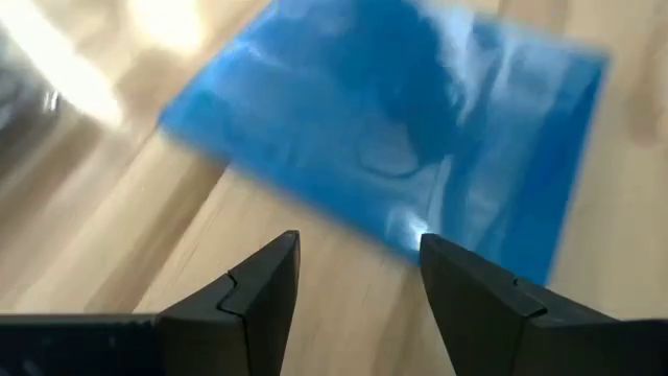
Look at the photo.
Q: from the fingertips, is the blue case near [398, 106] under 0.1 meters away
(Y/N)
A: Y.
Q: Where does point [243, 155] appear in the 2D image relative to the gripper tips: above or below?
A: Above.
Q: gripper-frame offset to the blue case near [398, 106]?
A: Right by 0.019 meters, up by 0.039 meters and forward by 0.068 meters.
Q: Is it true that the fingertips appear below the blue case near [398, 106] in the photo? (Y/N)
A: Y.
